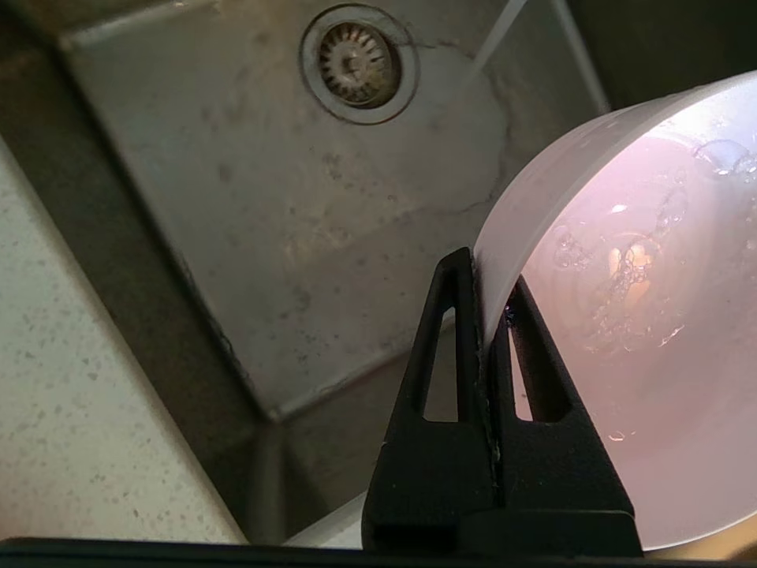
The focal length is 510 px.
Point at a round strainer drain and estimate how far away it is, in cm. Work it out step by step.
Position in the image: (356, 52)
Endpoints: (301, 64), (418, 64)
Apparent span = 418 - 301 = 117 px
True span ~ 11.4 cm
Distance from the camera = focal length * true span / apparent span = 510 * 11.4 / 117 = 49.7 cm
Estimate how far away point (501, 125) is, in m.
0.519
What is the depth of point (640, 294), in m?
0.172
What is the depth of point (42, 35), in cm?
40.8
